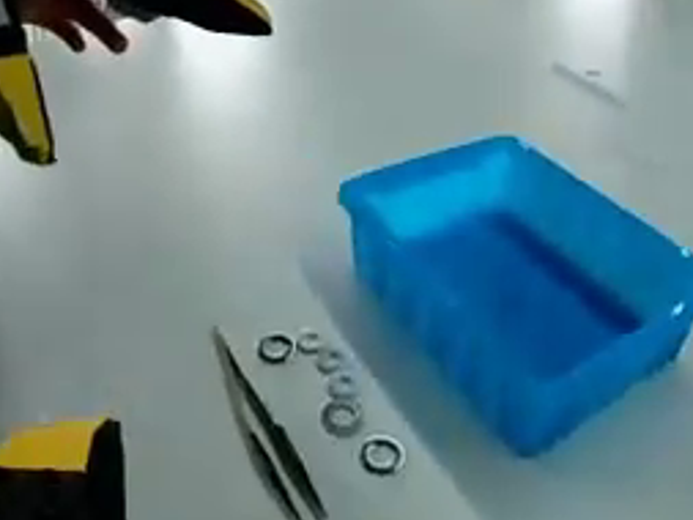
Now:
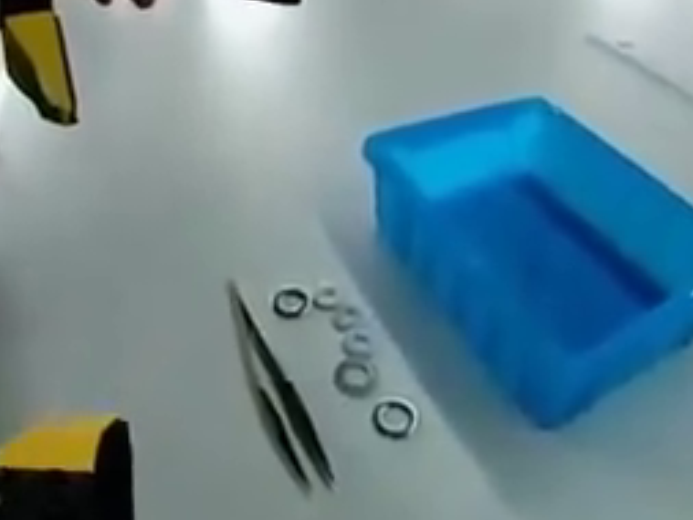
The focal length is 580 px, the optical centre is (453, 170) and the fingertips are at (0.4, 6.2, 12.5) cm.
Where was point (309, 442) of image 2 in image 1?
[301, 482]
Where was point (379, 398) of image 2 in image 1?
[366, 436]
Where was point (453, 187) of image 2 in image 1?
[429, 227]
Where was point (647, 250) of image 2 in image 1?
[619, 278]
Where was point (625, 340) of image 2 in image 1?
[602, 366]
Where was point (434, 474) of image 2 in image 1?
[421, 506]
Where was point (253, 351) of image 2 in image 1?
[241, 397]
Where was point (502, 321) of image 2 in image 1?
[481, 355]
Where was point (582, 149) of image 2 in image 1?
[553, 183]
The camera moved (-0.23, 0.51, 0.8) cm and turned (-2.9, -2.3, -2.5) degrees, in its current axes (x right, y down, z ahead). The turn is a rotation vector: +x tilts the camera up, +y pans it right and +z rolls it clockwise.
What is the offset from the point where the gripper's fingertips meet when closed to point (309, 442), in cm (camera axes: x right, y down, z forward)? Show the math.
Same point in image 1: (301, 482)
Lens distortion: too large to triangulate
Depth: about 20.6 cm
Right of the camera: about -5.7 cm
Down from the camera: about 10.8 cm
Offset = (right, down, depth) - fingertips = (-5.7, 10.8, 20.6) - (0.4, 6.2, 12.5) = (-6.1, 4.6, 8.1) cm
Would closing now pinch that exact spot? no
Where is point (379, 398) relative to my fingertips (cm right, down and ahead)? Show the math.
Same point in image 1: (366, 436)
Lens distortion: too large to triangulate
Depth: about 22.7 cm
Right of the camera: about -3.1 cm
Down from the camera: about 9.5 cm
Offset = (right, down, depth) - fingertips = (-3.1, 9.5, 22.7) - (0.4, 6.2, 12.5) = (-3.5, 3.3, 10.2) cm
Would closing now pinch that exact spot? no
